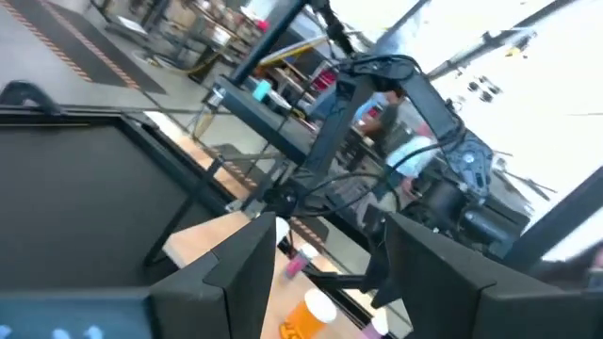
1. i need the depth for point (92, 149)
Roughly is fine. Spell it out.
Fifty centimetres.
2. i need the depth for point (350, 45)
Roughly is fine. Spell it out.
One hundred six centimetres.
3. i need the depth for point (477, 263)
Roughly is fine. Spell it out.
Seven centimetres.
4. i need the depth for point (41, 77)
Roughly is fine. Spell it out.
Two hundred four centimetres.
